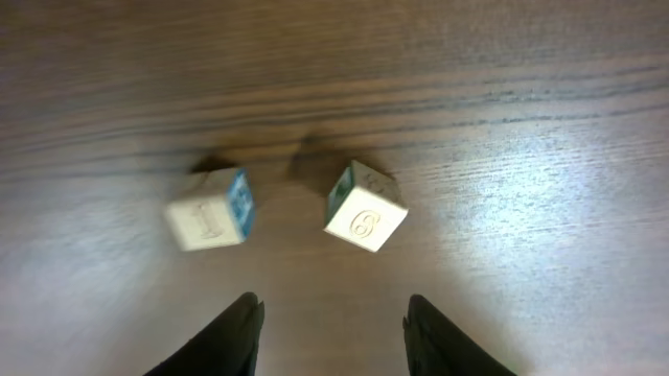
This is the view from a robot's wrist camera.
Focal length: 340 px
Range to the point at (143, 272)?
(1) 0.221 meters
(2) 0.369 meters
1
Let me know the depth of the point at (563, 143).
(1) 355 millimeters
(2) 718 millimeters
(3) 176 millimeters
3
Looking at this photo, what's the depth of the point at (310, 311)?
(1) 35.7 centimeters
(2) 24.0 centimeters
2
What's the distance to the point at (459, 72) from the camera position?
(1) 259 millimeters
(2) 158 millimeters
2
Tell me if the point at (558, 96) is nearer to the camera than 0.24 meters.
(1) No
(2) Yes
2
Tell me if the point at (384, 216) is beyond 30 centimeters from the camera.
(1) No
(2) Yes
1
